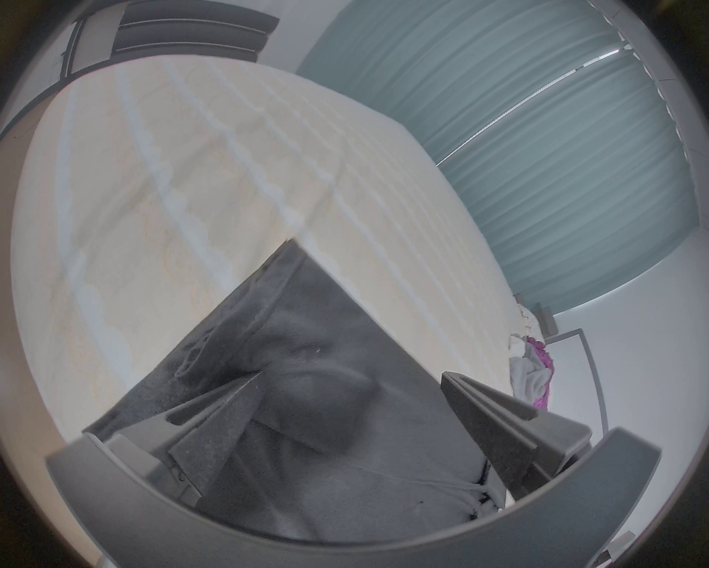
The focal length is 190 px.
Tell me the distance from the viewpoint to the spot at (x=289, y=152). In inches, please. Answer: The range from the camera to the spot at (x=289, y=152) is 7.2 inches.
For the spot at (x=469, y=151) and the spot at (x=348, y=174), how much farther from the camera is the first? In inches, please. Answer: The depth of the spot at (x=469, y=151) exceeds that of the spot at (x=348, y=174) by 32.4 inches.
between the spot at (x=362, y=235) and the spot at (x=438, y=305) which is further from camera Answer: Of the spot at (x=362, y=235) and the spot at (x=438, y=305), the one farther from the camera is the spot at (x=438, y=305).
